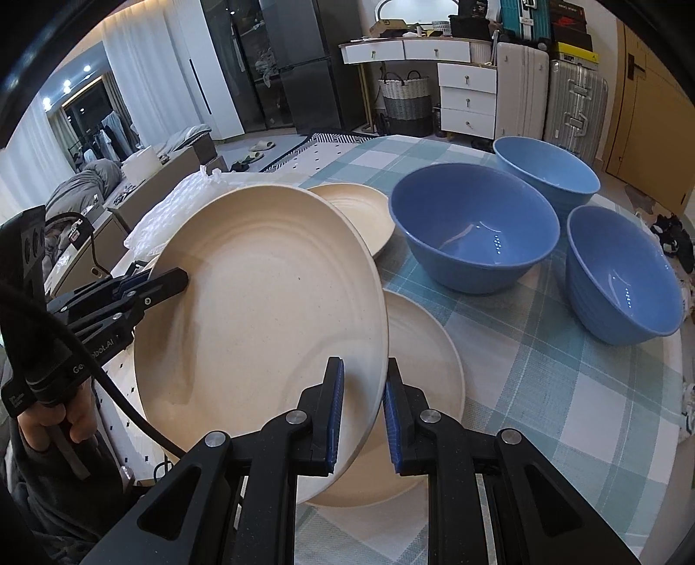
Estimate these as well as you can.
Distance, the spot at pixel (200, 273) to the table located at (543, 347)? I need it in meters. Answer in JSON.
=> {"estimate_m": 0.323}
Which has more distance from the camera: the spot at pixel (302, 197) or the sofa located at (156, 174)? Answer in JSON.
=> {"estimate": "sofa located at (156, 174)"}
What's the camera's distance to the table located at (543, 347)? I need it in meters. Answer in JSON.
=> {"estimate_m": 0.223}
